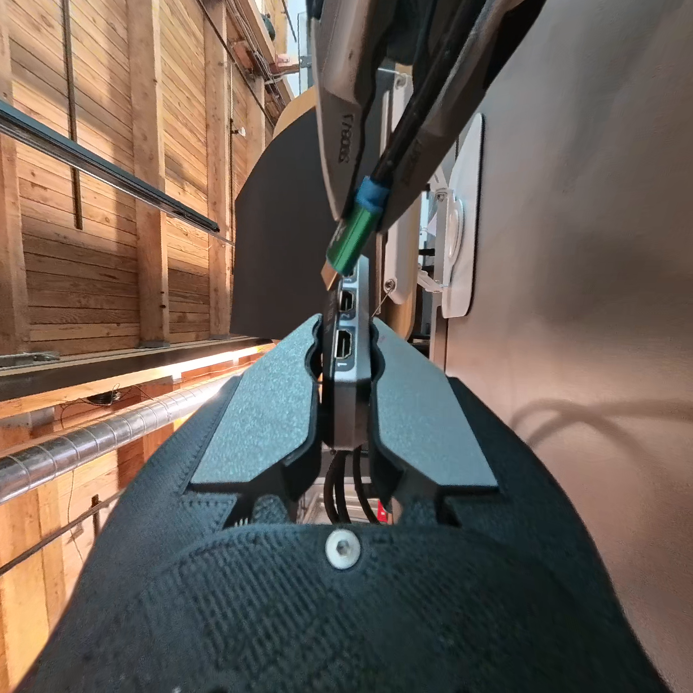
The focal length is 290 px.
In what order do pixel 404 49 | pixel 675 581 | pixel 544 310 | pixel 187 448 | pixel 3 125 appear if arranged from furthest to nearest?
pixel 3 125 > pixel 544 310 > pixel 404 49 > pixel 675 581 > pixel 187 448

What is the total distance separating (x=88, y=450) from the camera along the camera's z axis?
180.5cm

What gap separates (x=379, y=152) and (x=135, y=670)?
1.156ft

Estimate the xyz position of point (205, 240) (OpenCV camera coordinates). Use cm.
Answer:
(-202.4, -152.6, 417.5)

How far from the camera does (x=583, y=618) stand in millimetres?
45

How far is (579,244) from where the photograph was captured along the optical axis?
14.7cm

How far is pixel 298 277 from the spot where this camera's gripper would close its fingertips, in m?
0.257

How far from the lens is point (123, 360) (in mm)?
2212

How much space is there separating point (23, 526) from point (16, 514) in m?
0.089

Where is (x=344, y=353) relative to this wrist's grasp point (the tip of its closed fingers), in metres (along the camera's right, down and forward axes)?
(0.000, 0.017, -0.046)

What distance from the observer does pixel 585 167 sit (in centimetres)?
14.6

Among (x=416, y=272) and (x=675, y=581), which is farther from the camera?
(x=416, y=272)

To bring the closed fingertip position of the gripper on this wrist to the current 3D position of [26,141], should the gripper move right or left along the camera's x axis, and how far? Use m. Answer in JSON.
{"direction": "left", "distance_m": 1.876}

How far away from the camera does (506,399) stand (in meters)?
0.228

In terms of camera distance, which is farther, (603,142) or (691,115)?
(603,142)

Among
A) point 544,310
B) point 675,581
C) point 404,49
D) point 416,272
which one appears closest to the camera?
point 675,581

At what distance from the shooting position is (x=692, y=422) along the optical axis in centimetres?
9.0

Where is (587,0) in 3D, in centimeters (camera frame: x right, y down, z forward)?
(12.4, -17.8, 14.9)

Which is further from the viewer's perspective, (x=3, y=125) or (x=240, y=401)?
(x=3, y=125)

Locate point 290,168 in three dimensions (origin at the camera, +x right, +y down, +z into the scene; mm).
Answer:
(-76, -244, 398)

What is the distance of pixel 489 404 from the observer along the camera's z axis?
264 mm

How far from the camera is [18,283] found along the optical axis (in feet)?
6.074

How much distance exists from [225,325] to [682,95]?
15.216 ft

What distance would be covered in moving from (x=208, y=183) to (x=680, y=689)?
5175 mm

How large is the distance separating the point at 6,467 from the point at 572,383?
2.280m

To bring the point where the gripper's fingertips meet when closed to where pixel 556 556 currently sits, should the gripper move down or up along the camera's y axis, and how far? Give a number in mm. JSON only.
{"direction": "down", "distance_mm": 52}

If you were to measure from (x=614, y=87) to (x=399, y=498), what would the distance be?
0.193 metres
